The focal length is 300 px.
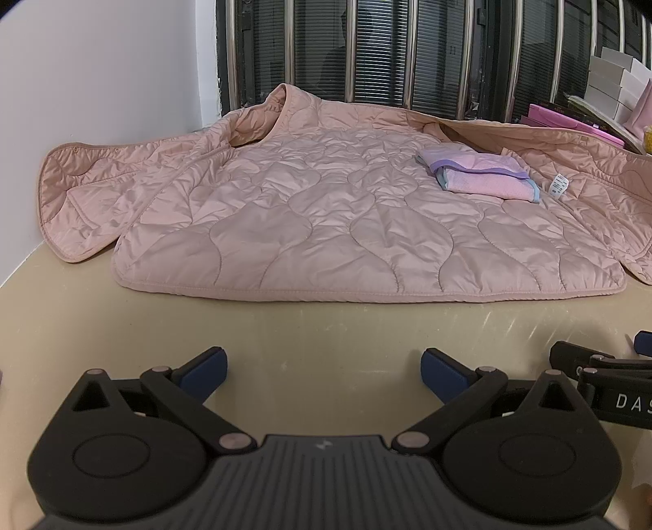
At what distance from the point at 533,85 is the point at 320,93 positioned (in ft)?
1.813

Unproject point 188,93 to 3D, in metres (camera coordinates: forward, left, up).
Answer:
(0.608, 0.345, 0.464)

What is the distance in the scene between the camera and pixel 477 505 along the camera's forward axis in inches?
1.47

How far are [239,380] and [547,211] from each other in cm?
38.4

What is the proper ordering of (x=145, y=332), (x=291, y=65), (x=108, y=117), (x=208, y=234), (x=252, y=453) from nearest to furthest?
(x=252, y=453) < (x=145, y=332) < (x=208, y=234) < (x=108, y=117) < (x=291, y=65)

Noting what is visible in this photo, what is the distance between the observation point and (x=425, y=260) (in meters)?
0.216

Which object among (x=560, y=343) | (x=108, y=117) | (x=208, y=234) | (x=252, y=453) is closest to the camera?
(x=252, y=453)

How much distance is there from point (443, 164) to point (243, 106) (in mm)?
536

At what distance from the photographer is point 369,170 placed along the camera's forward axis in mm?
367

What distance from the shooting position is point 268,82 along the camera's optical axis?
61.8 cm

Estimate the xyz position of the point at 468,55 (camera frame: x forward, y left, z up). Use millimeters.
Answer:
(497, -323, 503)

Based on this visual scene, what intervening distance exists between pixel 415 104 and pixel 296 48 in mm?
312

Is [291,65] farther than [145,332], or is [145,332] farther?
[291,65]

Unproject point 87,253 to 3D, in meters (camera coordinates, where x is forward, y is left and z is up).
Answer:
(0.230, 0.232, 0.023)

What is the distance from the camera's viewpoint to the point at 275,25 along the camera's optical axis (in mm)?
514

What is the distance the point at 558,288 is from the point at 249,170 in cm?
36.3

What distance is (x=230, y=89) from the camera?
582mm

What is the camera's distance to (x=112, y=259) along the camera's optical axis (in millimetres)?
221

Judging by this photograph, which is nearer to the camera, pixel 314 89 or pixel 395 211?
pixel 395 211

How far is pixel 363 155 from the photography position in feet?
1.386

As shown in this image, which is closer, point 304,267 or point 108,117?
point 304,267

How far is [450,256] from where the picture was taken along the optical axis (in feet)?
0.727

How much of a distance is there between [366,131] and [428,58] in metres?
0.294
